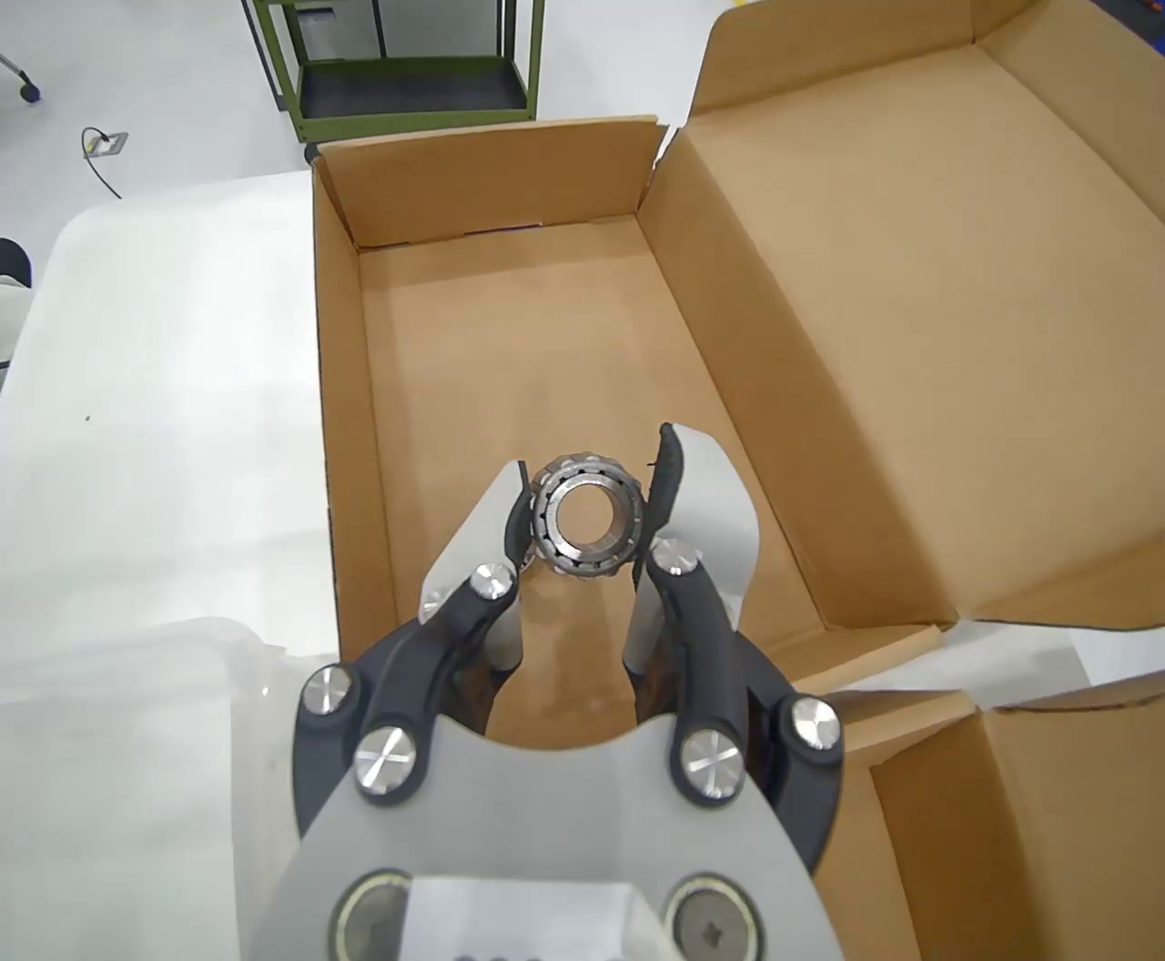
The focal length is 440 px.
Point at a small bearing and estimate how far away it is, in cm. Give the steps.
Pixel: (572, 471)
Endpoints: (586, 452), (588, 578)
Size in pixels = sqrt((588 - 586)^2 + (578 - 452)^2) = 126 px
Actual size ≈ 3.5 cm
Depth = focal length * actual size / size in pixels = 440 * 3.5 / 126 = 12.2 cm
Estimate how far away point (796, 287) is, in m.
0.206
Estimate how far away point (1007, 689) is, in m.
0.134
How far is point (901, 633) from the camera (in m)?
0.153
